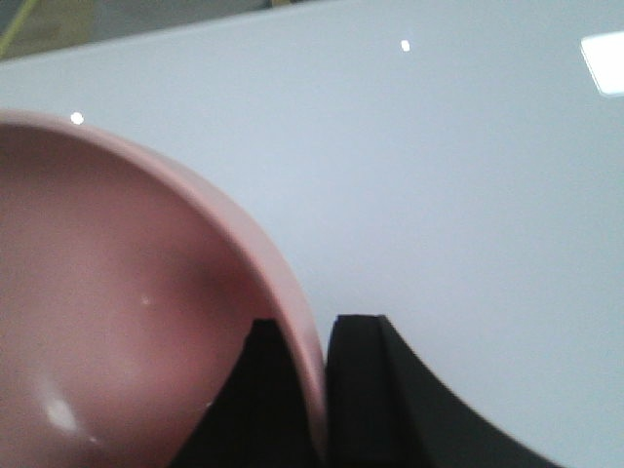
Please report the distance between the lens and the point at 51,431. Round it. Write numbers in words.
fourteen centimetres
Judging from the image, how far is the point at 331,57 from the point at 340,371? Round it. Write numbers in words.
forty-three centimetres
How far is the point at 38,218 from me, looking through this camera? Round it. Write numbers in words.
fourteen centimetres
